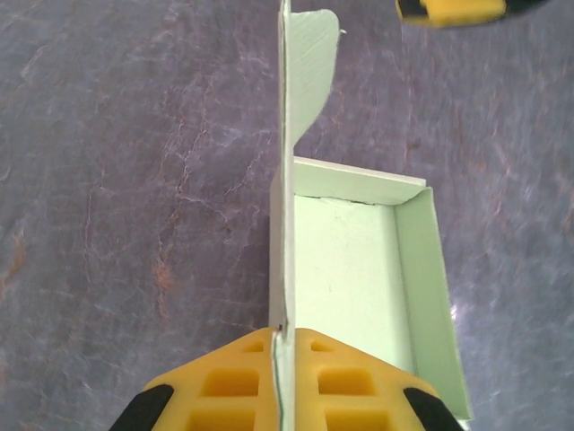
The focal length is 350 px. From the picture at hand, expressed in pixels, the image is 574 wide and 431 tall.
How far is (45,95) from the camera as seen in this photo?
287 millimetres

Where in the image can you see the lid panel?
(305,81)

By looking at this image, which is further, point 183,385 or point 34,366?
point 34,366

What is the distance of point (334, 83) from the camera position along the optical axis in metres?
0.327

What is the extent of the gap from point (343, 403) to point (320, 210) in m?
0.192

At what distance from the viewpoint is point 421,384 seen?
0.064 metres

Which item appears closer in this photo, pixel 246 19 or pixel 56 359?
pixel 56 359

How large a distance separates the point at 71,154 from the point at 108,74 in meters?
0.080

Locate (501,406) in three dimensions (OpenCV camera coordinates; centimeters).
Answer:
(15.6, 13.5, 24.9)

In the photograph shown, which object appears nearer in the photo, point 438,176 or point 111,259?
point 111,259

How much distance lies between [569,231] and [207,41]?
365 mm

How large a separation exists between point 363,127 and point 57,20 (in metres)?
0.290

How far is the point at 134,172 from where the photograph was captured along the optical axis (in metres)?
0.274

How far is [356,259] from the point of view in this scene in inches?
9.54

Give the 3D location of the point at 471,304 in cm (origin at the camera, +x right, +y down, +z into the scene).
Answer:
(14.6, 6.9, 27.2)

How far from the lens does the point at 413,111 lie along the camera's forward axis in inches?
12.89

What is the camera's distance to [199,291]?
25.1 cm

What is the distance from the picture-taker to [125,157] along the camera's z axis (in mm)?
277
